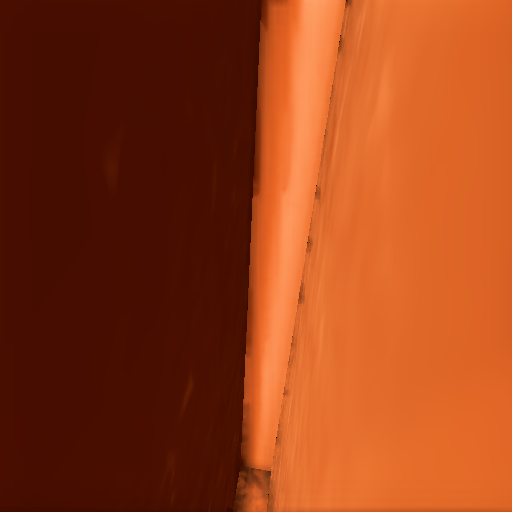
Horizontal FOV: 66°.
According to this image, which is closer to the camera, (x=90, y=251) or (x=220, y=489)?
(x=90, y=251)

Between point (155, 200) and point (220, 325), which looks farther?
point (220, 325)

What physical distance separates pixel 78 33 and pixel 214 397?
0.367m

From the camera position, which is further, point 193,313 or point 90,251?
point 193,313

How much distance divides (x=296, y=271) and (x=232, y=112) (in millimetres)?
317

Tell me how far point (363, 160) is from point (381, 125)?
0.025m

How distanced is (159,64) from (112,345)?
0.107m

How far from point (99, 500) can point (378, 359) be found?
0.126m

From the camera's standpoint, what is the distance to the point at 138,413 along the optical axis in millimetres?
177

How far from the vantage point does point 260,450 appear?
947 mm

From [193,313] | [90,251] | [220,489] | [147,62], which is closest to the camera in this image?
[90,251]

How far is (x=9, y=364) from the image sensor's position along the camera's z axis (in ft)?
0.286

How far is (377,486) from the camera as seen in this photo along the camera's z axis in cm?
7.2

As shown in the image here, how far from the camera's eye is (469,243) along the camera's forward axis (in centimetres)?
4.7

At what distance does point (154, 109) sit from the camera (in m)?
0.150

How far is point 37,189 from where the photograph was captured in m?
0.089

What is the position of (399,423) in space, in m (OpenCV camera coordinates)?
(0.024, 0.028, 0.064)

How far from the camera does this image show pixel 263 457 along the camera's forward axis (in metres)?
0.968

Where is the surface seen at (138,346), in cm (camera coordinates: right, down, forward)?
(-5.0, 3.8, 16.6)

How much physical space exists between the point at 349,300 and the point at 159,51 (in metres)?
0.116

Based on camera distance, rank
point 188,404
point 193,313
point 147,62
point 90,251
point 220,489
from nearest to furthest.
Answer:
point 90,251 < point 147,62 < point 193,313 < point 188,404 < point 220,489

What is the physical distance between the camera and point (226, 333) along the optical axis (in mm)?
432

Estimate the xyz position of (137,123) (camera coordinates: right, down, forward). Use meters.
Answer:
(-0.041, -0.046, 0.137)
